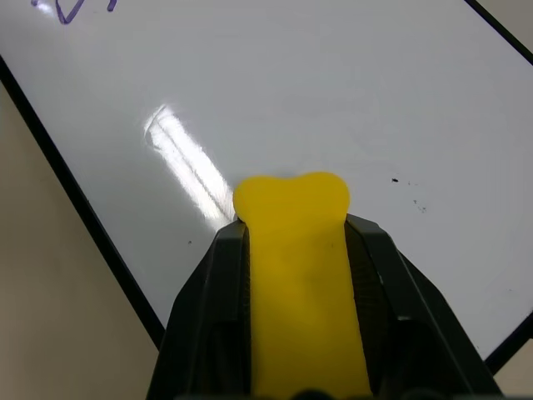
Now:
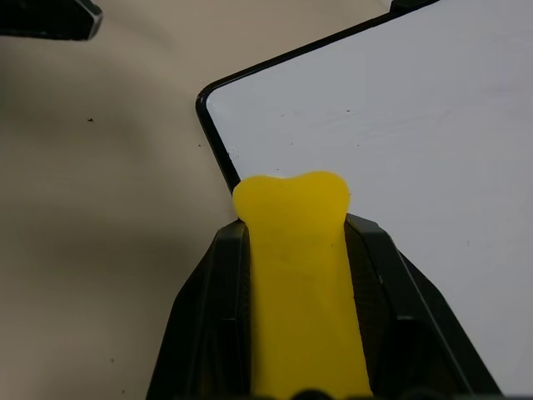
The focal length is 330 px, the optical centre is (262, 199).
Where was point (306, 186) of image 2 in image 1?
moved
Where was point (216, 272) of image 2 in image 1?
on the gripper
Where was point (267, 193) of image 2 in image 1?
moved
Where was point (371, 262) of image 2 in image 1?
on the gripper
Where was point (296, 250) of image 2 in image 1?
moved
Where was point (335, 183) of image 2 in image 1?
moved
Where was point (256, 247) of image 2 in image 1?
moved
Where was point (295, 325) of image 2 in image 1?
moved
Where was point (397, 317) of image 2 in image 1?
on the gripper
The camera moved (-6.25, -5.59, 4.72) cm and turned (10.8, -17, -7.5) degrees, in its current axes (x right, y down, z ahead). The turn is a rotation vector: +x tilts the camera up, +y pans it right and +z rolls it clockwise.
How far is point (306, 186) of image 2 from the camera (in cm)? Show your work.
Same point in image 1: it moved, so can't triangulate
Estimated depth ≈ 9.8 cm
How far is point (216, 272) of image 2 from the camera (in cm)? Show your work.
Same point in image 1: it moves with the camera, so can't triangulate
Estimated depth ≈ 7.2 cm
